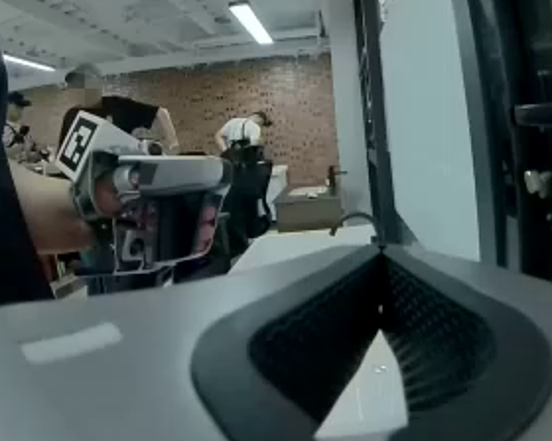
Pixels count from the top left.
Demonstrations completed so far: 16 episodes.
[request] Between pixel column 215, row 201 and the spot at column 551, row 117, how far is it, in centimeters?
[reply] Estimated: 37.9 centimetres.
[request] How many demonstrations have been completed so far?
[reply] 16 episodes
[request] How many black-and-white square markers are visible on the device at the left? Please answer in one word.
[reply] One
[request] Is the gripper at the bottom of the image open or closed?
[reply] The gripper appears to be open.
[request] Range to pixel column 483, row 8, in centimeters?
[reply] Pixel column 483, row 8 sits about 26.4 centimetres away.
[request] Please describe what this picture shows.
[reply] The picture shows a wide-angle view of an indoor workspace with a brick wall, several people in the background, a hand-held device bearing a square marker at the left, and dark, textured gripper fingers in the foreground.
